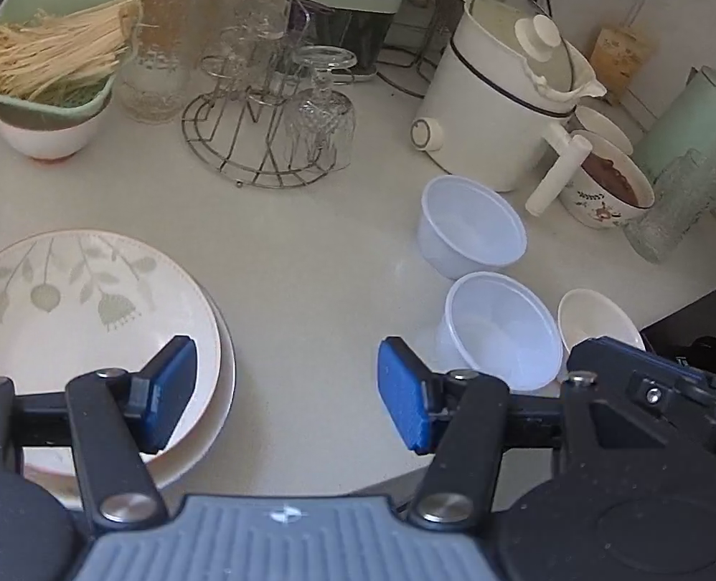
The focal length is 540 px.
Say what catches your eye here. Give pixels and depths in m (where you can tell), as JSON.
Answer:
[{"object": "red-lidded jar", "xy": [165, 17], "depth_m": 0.439}, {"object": "wire glass rack", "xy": [275, 117]}, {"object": "white electric pot", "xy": [496, 103], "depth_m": 0.541}, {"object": "black stove", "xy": [702, 322], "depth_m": 0.640}, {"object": "small white bowl", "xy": [599, 320], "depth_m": 0.524}]

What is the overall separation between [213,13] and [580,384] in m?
0.511

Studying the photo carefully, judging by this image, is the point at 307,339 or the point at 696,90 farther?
the point at 696,90

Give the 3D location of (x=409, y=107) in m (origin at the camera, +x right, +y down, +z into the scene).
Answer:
(0.073, -0.245, 0.700)

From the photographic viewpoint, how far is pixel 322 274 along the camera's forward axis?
1.539 feet

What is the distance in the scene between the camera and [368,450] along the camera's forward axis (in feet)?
1.258

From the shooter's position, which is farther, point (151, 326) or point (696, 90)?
point (696, 90)

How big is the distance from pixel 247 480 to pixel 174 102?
37.6 centimetres

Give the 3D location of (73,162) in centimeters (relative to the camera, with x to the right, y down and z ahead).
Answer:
(-26.2, -11.5, 43.9)

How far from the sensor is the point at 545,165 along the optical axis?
71.9 cm

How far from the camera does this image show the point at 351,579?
2.08 inches

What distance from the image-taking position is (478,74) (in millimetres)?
534

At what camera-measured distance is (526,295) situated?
48.2cm

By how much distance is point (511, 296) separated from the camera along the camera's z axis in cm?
48.3

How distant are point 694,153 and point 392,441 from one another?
566 mm

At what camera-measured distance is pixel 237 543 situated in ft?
0.185

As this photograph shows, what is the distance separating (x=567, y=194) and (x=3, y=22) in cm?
66.9

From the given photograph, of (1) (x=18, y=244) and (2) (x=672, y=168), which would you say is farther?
(2) (x=672, y=168)
